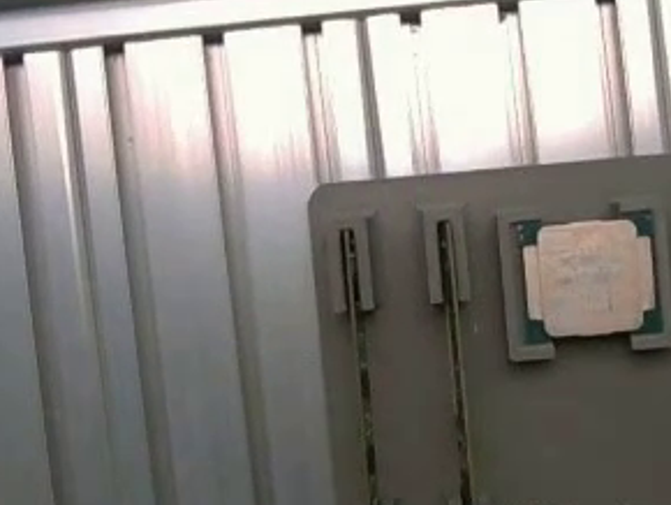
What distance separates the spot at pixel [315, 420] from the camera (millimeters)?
368 mm
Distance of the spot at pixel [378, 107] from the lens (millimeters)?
368 mm
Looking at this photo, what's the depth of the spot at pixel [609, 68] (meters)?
0.360 m
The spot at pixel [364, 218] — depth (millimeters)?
339 mm
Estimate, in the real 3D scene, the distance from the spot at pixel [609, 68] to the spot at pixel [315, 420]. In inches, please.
7.3 in
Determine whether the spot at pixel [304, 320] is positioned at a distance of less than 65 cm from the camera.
yes
